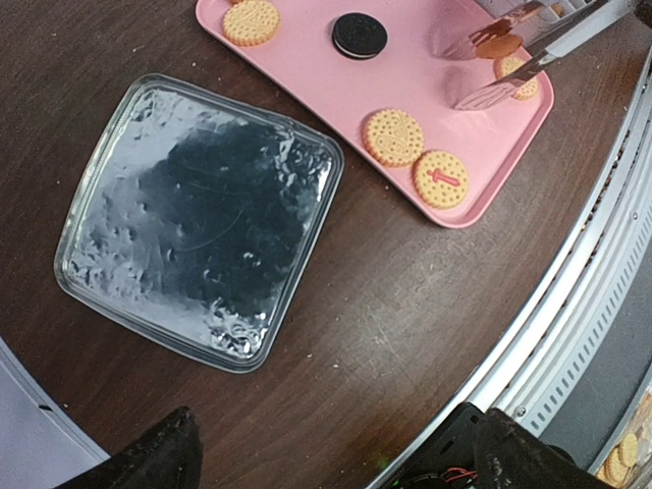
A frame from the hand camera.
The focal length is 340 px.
Compare the depth of the spot at (534, 341) and the spot at (189, 301); which is closer to the camera?
Answer: the spot at (189, 301)
What distance is the spot at (276, 392) from the camera at, in cm? Round it.
Answer: 25 cm
How distant is the spot at (534, 341) from the spot at (189, 301), in cm? Round it.
Answer: 31 cm
How far into the scene is the spot at (383, 144), counting from the camera, in cm? Round it.
Answer: 25 cm
Tell me the distance from the camera to the spot at (83, 43). I need it in cm. Round it.
Answer: 22 cm
